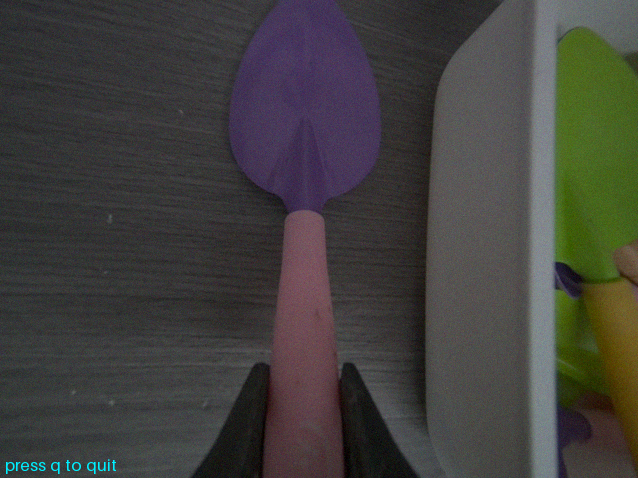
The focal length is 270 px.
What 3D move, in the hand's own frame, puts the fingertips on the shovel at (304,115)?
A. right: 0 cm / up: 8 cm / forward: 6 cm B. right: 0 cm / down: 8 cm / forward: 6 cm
A
